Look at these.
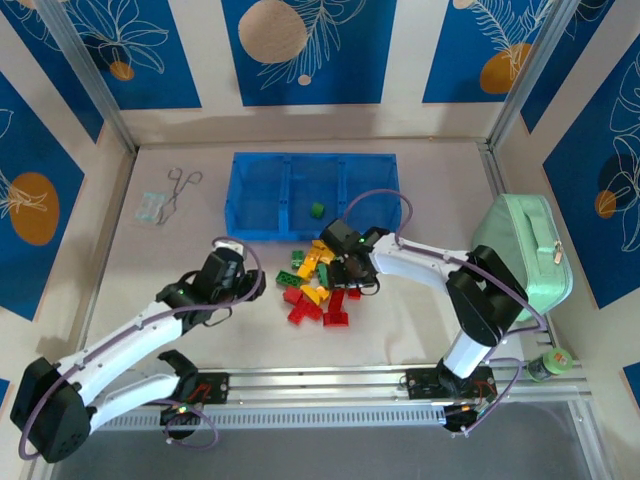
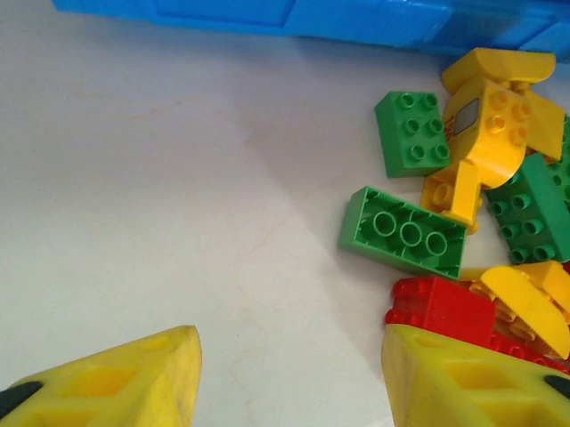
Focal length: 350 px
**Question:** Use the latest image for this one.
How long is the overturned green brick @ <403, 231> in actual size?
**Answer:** Measured along its longest side, the overturned green brick @ <403, 231> is about 6.7 centimetres.

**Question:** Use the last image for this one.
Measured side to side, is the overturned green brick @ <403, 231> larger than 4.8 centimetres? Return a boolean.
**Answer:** false

